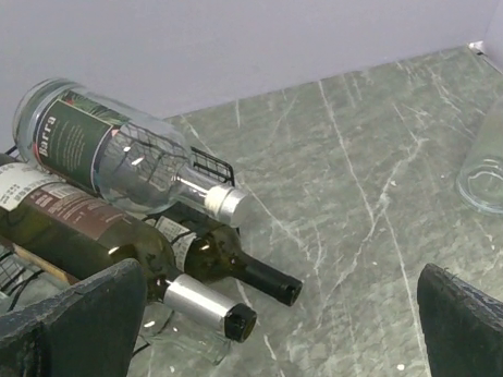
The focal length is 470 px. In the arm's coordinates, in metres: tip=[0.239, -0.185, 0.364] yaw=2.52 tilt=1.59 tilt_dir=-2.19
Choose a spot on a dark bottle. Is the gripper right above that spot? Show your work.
Dark bottle: pixel (61, 228)
Going straight down, the gripper lands: below the picture
Gap right in the picture: about -0.167 m
Gap up in the picture: about 0.147 m
Picture right, in the arm's axes = (cos(yaw), sin(yaw)) = (cos(2.52), sin(2.52)) = (-0.813, 0.582)
Picture up, in the arm's axes = (-sin(yaw), cos(yaw)) = (-0.582, -0.813)
Move = gap right * picture right + gap up * picture up = -0.167 * (-0.813, 0.582) + 0.147 * (-0.582, -0.813) = (0.050, -0.217) m
Goal = tip + move = (0.239, -0.185) + (0.050, -0.217) = (0.289, -0.402) m
Distance to move = sqrt(0.050^2 + (-0.217)^2) = 0.223 m
Lined up (within 0.02 m)? 0.223 >= 0.02, so no
